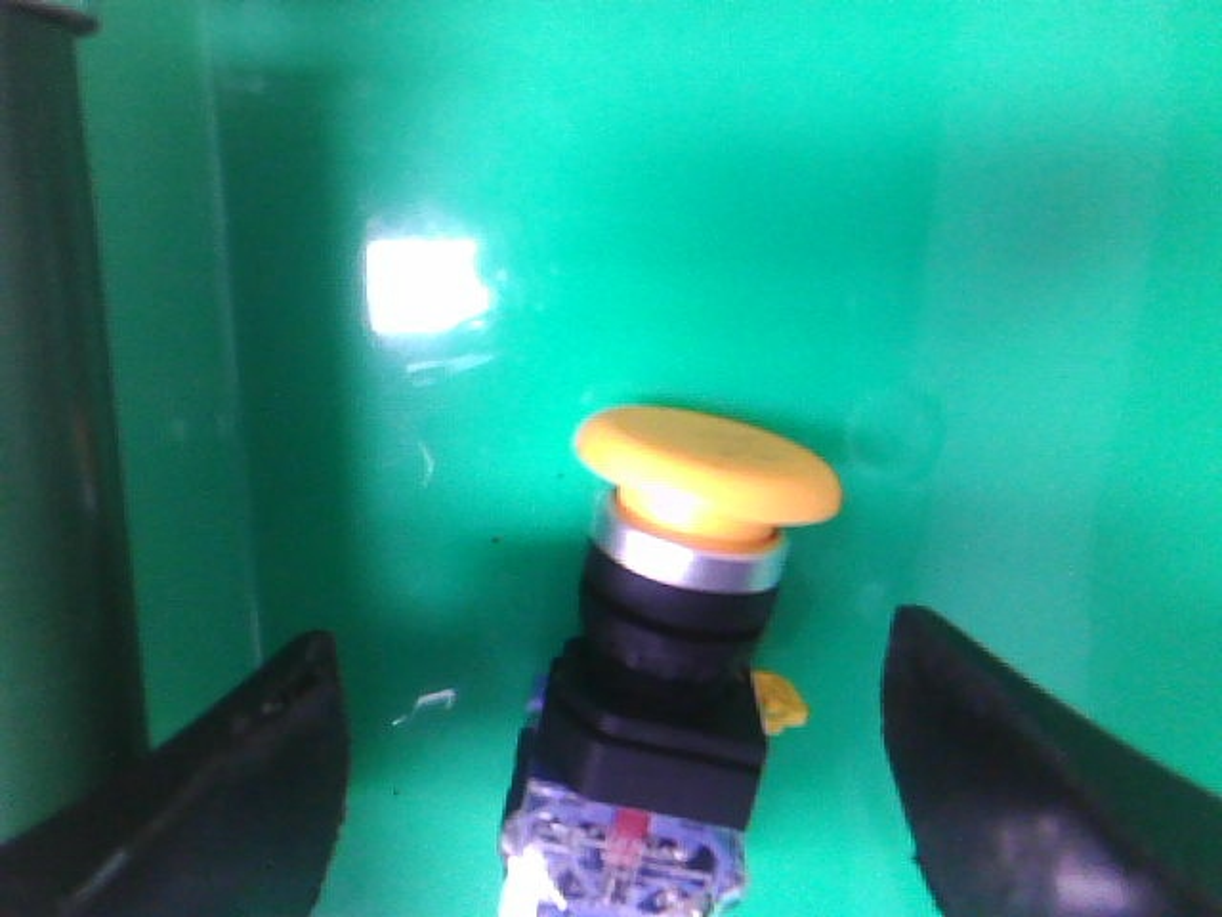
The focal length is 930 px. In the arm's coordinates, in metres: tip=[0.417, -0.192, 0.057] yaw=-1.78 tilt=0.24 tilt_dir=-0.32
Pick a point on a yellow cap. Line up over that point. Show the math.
Yellow cap: pixel (701, 478)
Spot straight below the gripper: (623, 690)
Offset right in the image ≈ 0.011 m
Offset up in the image ≈ 0.026 m
Image right, in the arm's axes = (cos(yaw), sin(yaw)) = (cos(-1.78), sin(-1.78)) = (-0.208, -0.978)
Image up, in the arm's axes = (-sin(yaw), cos(yaw)) = (0.978, -0.208)
Move = offset right * image right + offset up * image up = 0.011 * (-0.208, -0.978) + 0.026 * (0.978, -0.208) = (0.023, -0.016) m
Goal = tip + move = (0.417, -0.192) + (0.023, -0.016) = (0.440, -0.208) m
Length of the move = sqrt(0.023^2 + (-0.016)^2) = 0.028 m
Lined up already (within 0.02 m)? 0.028 >= 0.02, so no
